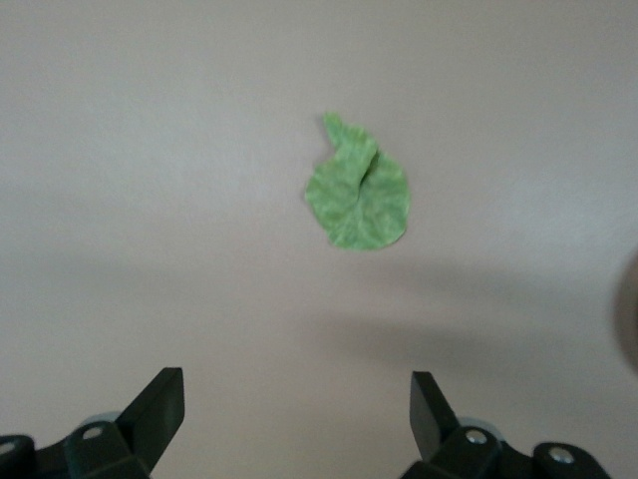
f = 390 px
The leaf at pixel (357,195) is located 27.6 centimeters from the end effector's fingertips.
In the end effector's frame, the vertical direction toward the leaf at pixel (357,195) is up.
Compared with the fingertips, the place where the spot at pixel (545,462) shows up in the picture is lower.
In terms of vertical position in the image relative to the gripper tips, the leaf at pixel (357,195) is further up.
